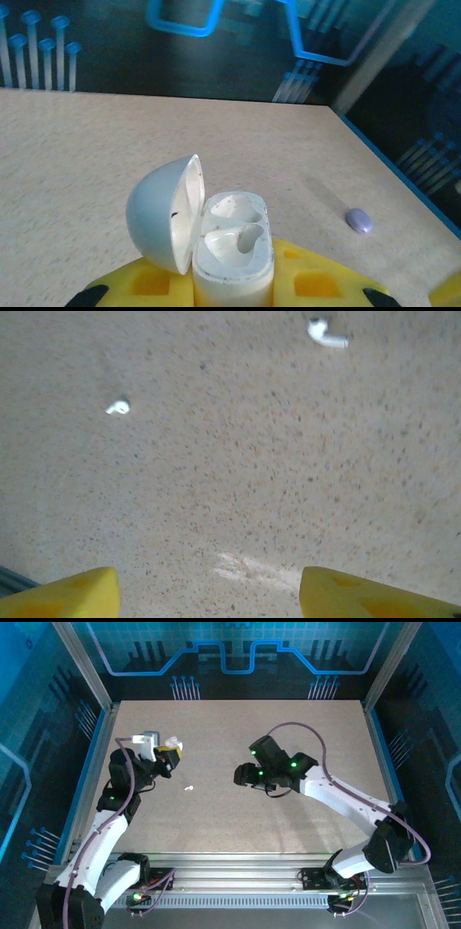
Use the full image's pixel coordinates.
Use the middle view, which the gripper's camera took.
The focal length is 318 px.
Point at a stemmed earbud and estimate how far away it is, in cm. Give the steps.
Pixel: (319, 332)
Endpoints: (309, 321), (340, 347)
Apparent size = √((340 - 309)² + (347 - 321)²) = 40 px
Real size ≈ 3.0 cm
Depth = focal length · real size / apparent size = 318 · 3.0 / 40 = 23.9 cm
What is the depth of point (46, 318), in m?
0.390
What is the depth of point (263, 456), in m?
0.265
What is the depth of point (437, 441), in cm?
20.6
